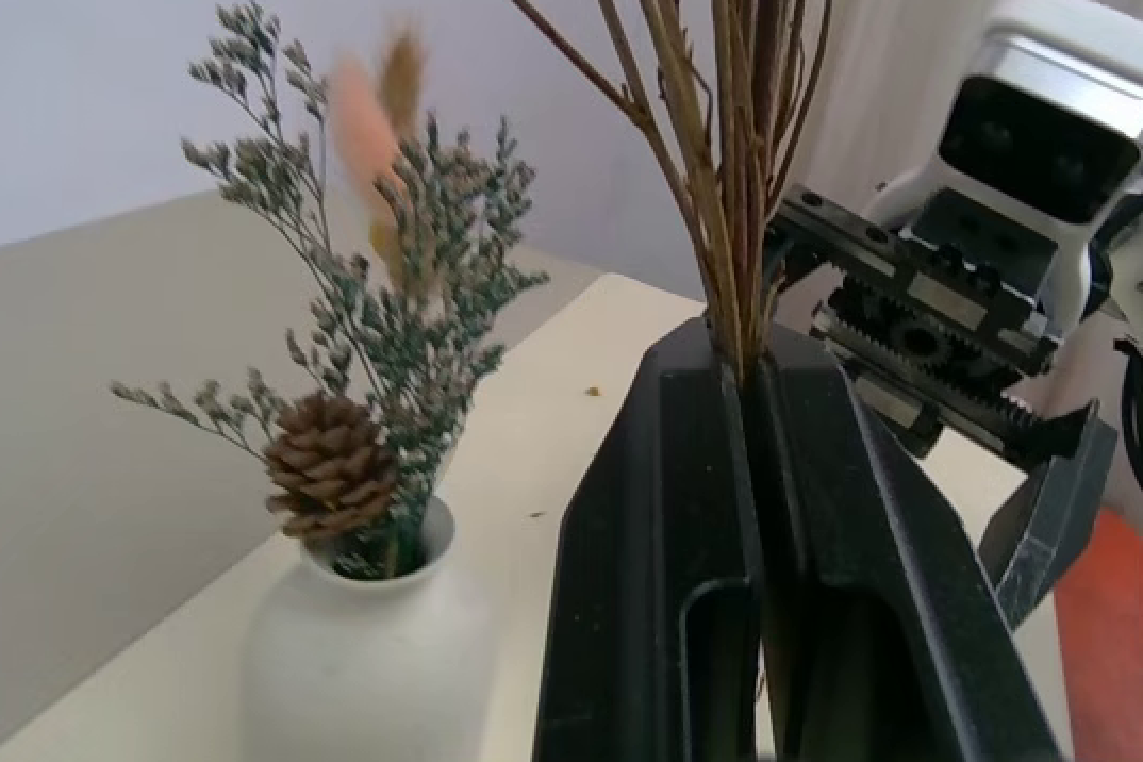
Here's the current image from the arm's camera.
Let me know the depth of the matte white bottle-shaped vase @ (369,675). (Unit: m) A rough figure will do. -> Approx. 0.24 m.
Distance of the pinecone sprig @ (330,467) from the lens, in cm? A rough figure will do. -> Approx. 23 cm.
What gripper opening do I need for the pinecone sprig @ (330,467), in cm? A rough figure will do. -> Approx. 3 cm.
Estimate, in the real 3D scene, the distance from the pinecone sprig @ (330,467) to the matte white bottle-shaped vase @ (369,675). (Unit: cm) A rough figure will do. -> Approx. 6 cm.
